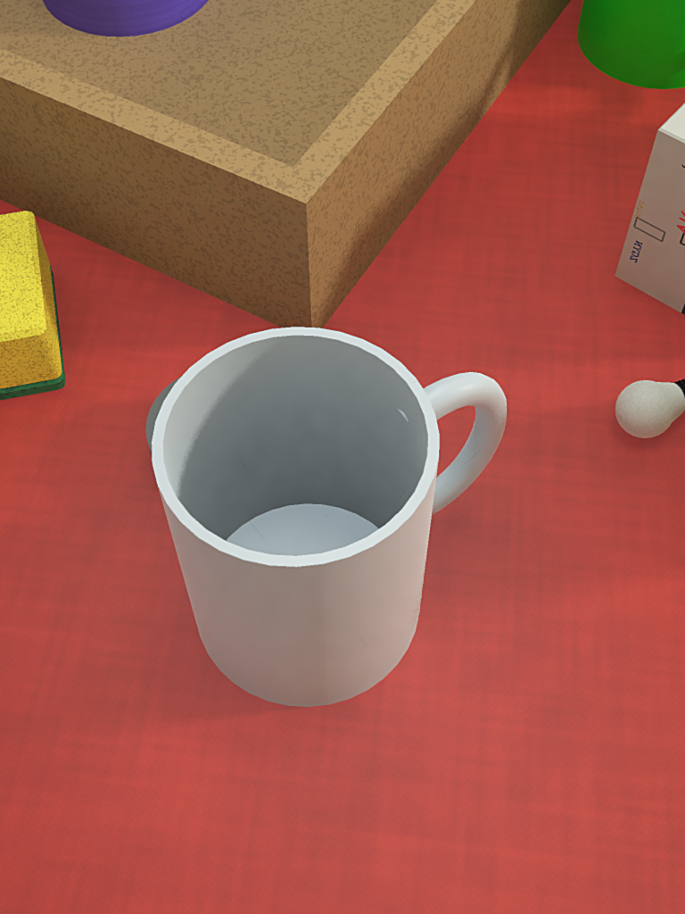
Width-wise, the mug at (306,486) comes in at 3.4 in.
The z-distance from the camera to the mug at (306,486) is 15.2 in.
